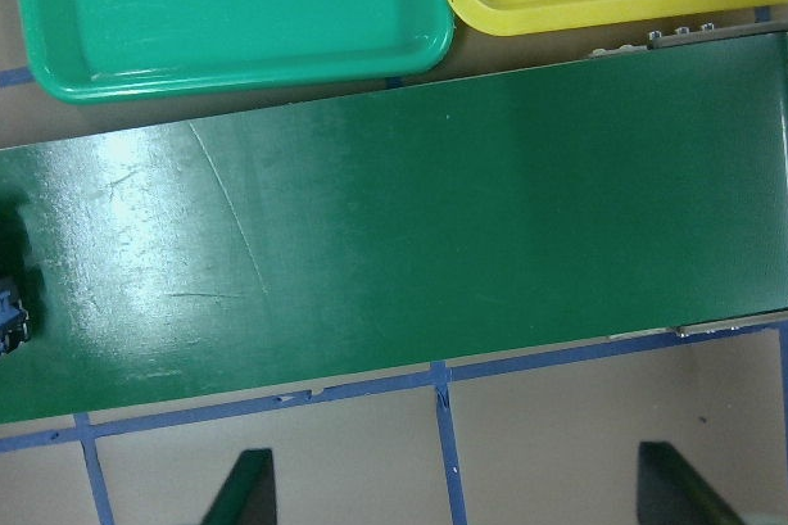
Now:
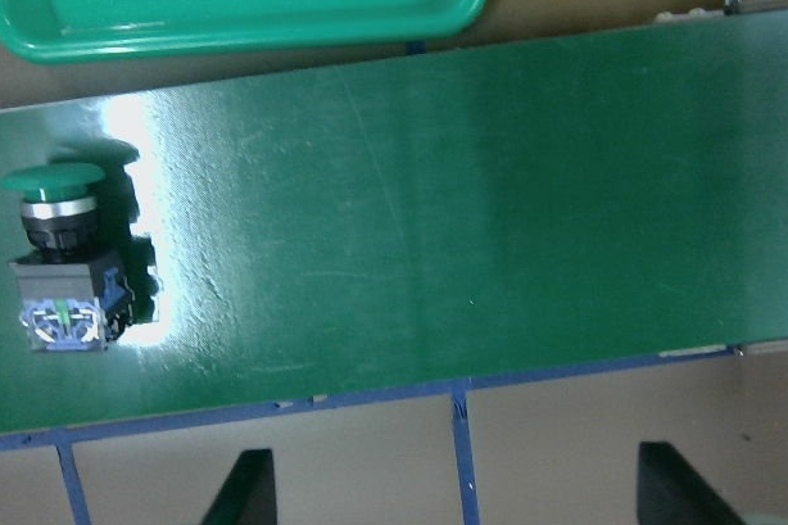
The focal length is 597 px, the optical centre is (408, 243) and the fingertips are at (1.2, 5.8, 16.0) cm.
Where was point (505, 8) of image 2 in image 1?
[470, 48]
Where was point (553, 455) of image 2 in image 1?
[529, 439]
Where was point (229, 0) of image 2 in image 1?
[233, 47]
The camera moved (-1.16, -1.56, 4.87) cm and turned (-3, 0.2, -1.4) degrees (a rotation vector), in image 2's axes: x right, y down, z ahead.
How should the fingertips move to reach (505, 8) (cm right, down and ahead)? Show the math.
In image 1: (470, 48)
Lens distortion: small
Corrected for the turn = (470, 48) rotated by (3, -0.2, 1.4) degrees = (474, 14)
Parallax in x = 474 - 505 = -31 px
Pixels from centre = 474 - 408 = 66 px
Depth = (focal length · move right - pixels from centre · move ahead) / parallax = (597 · (-1.16) - 66 · 4.87) / (-31) = (-692.52 - 321.42) / (-31) = -1013.94 / (-31) = 32.7 cm
Right of the camera = (x - centre x) · depth / focal length = (505 - 408) · 32.7 / 597 = 5.3 cm
Down from the camera = (y - centre y) · depth / focal length = (8 - 243) · 32.7 / 597 = -12.9 cm
From the fingertips = (right, down, depth) - fingertips = (5.3, -12.9, 32.7) - (1.2, 5.8, 16.0) = (4.1, -18.7, 16.7) cm
If I closed now, would that point be between the fingertips? no
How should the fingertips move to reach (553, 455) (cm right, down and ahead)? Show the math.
In image 1: (529, 439)
Lens distortion: small
Corrected for the turn = (529, 439) rotated by (3, -0.2, 1.4) degrees = (521, 408)
Parallax in y = 408 - 455 = -47 px
Pixels from centre = 408 - 243 = 165 px
Depth = (focal length · move down - pixels from centre · move ahead) / parallax = (597 · (-1.56) - 165 · 4.87) / (-47) = (-931.32 - 803.55) / (-47) = -1734.87 / (-47) = 36.9 cm
Right of the camera = (x - centre x) · depth / focal length = (553 - 408) · 36.9 / 597 = 9.0 cm
Down from the camera = (y - centre y) · depth / focal length = (455 - 243) · 36.9 / 597 = 13.1 cm
From the fingertips = (right, down, depth) - fingertips = (9.0, 13.1, 36.9) - (1.2, 5.8, 16.0) = (7.8, 7.3, 20.9) cm
If I closed now, would that point be between the fingertips? no
